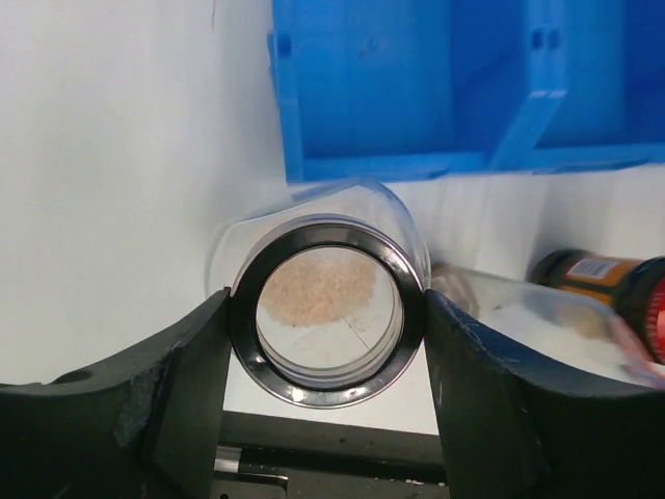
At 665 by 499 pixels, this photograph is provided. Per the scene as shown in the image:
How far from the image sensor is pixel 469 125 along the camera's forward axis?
0.306 meters

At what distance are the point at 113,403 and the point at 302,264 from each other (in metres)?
0.078

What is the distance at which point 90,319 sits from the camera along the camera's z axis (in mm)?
321

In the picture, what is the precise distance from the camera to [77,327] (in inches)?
12.60

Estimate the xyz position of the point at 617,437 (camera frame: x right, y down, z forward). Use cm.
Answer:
(3.6, 2.3, 5.1)

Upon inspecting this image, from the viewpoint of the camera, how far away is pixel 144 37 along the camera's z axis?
1.025ft

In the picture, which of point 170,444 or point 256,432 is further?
point 256,432

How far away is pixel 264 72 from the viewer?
0.322m

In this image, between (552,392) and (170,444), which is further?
(170,444)

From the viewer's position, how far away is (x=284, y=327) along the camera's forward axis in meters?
0.141

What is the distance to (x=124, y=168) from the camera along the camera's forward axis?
316 millimetres

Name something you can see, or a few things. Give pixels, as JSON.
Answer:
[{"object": "short clear tan-filled jar", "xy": [327, 312]}]

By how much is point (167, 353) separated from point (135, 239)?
0.261m

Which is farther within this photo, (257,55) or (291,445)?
(291,445)

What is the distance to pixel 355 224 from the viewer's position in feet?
0.441

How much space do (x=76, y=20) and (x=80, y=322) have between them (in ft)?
0.767

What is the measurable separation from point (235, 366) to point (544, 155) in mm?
287

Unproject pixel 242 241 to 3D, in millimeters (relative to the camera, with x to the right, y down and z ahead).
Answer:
(-74, -9, 323)
